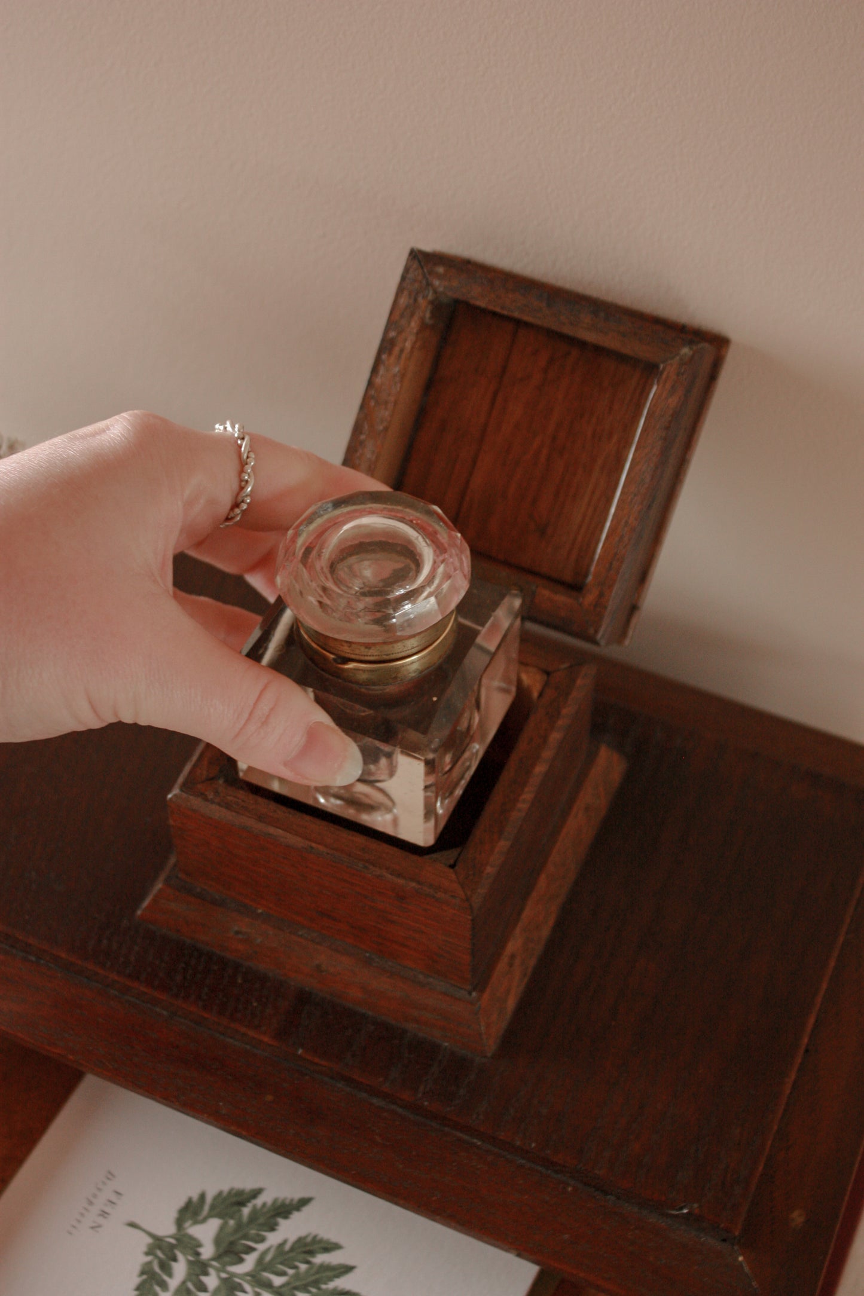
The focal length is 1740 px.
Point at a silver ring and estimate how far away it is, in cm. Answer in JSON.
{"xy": [244, 471], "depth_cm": 37.1}
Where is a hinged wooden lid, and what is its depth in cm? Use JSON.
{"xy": [539, 429], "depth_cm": 40.4}
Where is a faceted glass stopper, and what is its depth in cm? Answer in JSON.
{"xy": [372, 567], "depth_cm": 33.5}
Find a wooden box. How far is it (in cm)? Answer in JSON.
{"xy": [582, 562], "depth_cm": 40.1}
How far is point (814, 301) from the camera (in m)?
0.381
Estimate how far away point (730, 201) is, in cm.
37.2
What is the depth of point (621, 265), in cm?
39.5
